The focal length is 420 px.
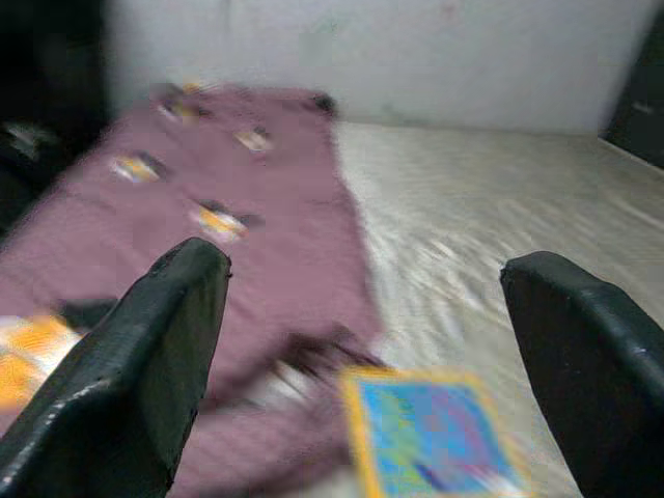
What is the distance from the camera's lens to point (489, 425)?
486mm

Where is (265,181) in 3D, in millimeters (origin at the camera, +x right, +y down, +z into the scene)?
(-147, -148, 955)

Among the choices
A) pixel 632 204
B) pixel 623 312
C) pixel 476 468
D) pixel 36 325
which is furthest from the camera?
pixel 632 204

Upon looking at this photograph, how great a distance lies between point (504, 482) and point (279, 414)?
0.238m

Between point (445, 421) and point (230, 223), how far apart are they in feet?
1.669

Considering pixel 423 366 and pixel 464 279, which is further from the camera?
pixel 464 279

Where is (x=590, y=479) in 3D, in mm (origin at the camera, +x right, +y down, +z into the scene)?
(44, 39, 72)

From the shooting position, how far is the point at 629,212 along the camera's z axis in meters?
1.077

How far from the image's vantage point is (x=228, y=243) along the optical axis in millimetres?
736

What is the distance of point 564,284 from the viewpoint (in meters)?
0.079

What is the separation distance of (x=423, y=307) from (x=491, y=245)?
0.276m

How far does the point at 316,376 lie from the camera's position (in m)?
0.489

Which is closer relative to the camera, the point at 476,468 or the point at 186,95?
the point at 476,468

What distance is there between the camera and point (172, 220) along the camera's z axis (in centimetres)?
78.3

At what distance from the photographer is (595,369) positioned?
0.225 feet

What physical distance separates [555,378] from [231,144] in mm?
1113

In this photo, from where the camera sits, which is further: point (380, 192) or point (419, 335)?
point (380, 192)

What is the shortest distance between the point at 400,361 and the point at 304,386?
154 mm

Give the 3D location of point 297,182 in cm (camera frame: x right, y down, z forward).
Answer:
(-7.5, -14.6, 95.8)

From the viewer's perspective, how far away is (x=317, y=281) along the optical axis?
653 millimetres

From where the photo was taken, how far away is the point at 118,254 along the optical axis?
2.225 ft

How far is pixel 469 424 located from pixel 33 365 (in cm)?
49.4

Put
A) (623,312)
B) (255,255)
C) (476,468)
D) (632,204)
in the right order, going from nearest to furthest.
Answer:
1. (623,312)
2. (476,468)
3. (255,255)
4. (632,204)
